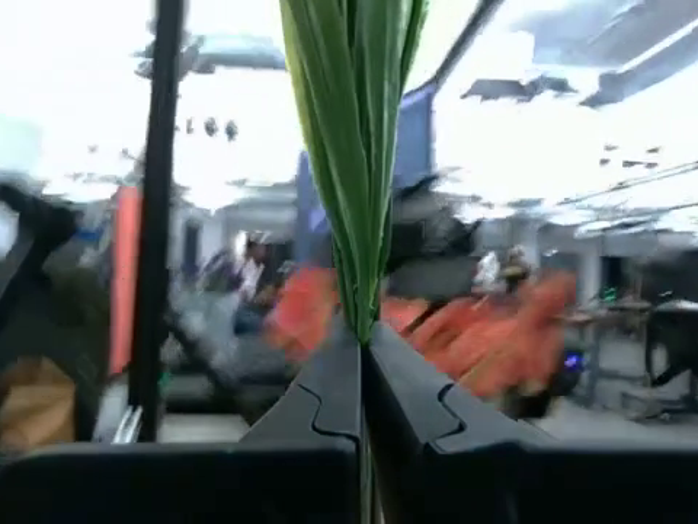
Operator: What's the 3D distance the spot at pixel (105, 114) to the spot at pixel (630, 408)? Tell me briefly.
Robot: Close to 4.99 m.
Operator: Work out how far the spot at pixel (534, 160) is from the camera's viewpoint. Tell me briefly.
Robot: Its depth is about 4.19 m.
Operator: What's the depth to the spot at pixel (496, 101)? Tell me briefly.
Robot: Roughly 4.04 m.
Operator: How far is the spot at pixel (105, 114) from where the picture was taken? Tell me briefly.
Robot: Maybe 3.38 m.
